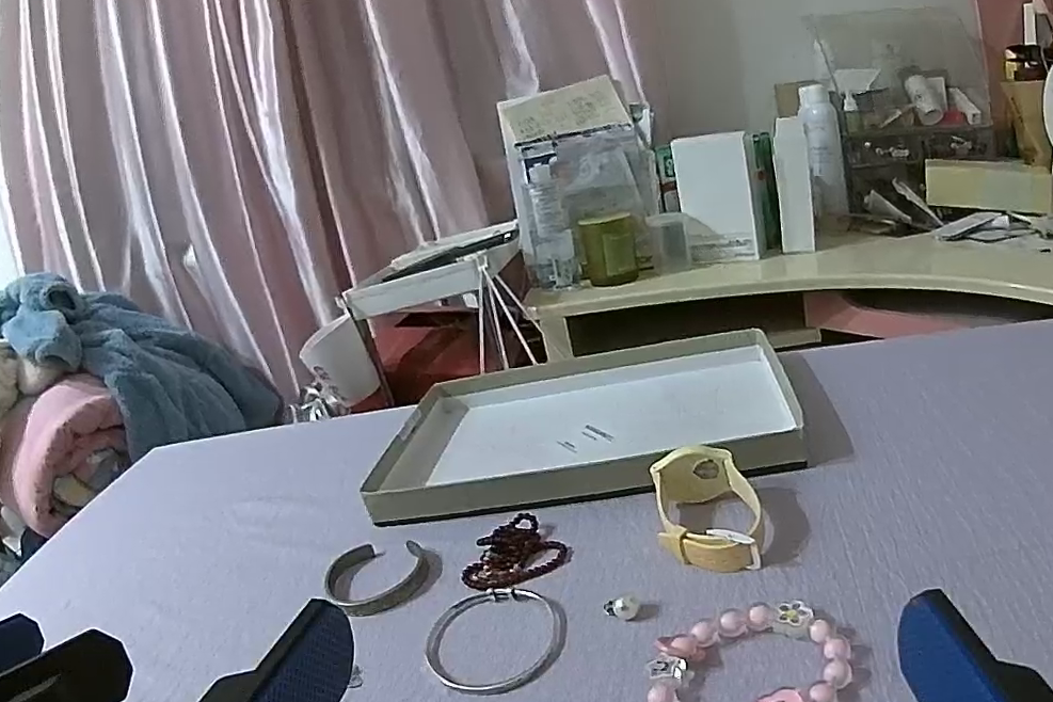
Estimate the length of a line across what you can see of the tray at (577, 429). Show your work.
Physical span ≈ 31.6 cm
Edge pixels: (378, 461), (794, 395)
Apparent span = √((794 − 378)² + (461 − 395)²) = 421 px
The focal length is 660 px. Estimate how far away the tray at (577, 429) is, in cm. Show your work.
Distance = focal length × physical span ÷ apparent span = 660 × 31.6 ÷ 421 = 49.5 cm
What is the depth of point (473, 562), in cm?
36.8
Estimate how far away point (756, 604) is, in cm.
29.2
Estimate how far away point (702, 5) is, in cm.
105.7
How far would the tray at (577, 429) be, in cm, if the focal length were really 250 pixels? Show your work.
Distance = focal length × physical span ÷ apparent span = 250 × 31.6 ÷ 421 = 18.8 cm
